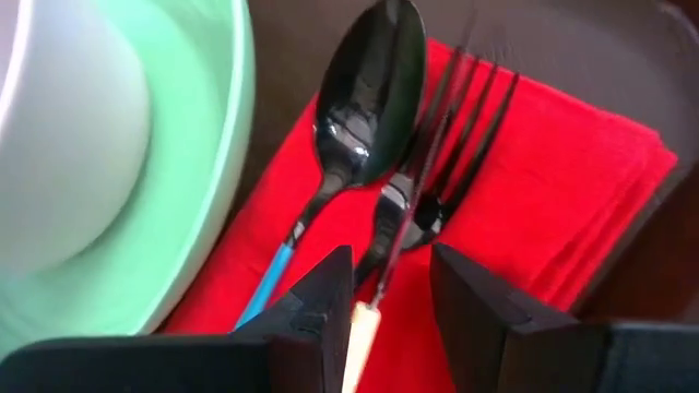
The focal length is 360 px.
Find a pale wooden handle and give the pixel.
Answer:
(352,348)

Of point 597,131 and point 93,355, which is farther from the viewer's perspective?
point 597,131

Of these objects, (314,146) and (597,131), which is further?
(314,146)

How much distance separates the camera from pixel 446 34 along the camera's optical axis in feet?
0.453

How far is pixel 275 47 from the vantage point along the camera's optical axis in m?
0.169

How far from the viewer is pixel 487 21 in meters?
0.133

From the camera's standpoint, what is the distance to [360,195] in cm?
13.2

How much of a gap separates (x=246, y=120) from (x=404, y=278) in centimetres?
7.9

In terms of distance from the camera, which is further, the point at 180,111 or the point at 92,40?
the point at 180,111

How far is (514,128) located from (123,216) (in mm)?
179

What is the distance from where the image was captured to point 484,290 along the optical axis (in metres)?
0.072

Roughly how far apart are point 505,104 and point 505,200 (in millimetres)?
32

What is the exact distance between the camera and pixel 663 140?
104 millimetres

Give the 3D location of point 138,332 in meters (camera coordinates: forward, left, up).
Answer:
(0.120, 0.075, -0.046)

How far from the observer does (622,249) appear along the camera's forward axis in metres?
0.103

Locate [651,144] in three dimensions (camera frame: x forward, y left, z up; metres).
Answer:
(0.097, -0.081, 0.015)

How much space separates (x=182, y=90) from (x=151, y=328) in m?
0.116

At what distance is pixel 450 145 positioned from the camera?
0.122 metres
